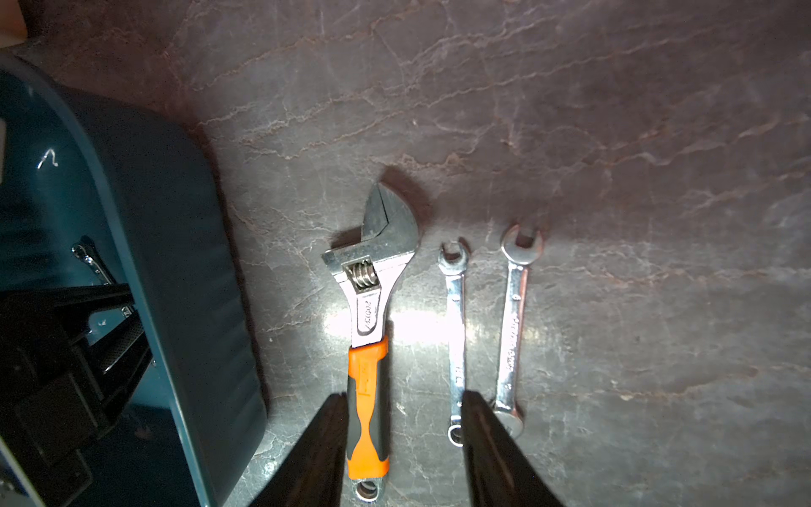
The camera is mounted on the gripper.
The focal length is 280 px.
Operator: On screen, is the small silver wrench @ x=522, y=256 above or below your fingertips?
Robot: Above.
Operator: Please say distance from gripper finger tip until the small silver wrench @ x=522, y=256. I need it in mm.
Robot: Approximately 91 mm.
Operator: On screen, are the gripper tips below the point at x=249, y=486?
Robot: No.
